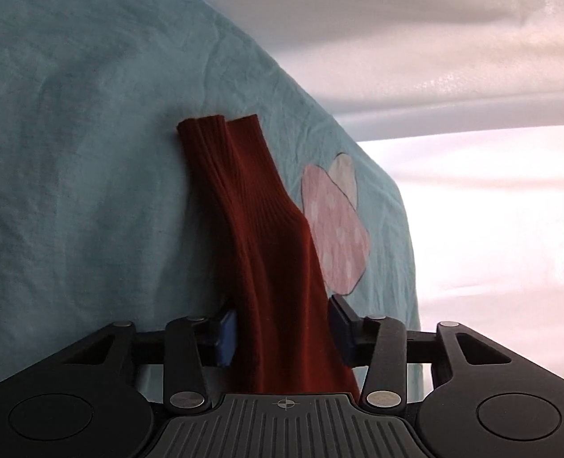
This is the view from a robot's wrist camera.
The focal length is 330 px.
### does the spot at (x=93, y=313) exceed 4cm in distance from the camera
yes

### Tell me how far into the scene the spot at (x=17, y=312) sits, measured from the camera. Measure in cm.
around 7.5cm

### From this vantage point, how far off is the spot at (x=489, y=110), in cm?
around 35.4cm

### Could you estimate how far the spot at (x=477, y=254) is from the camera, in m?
around 0.458m

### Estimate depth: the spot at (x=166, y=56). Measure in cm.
around 14.3cm

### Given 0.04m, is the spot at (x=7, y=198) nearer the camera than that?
no

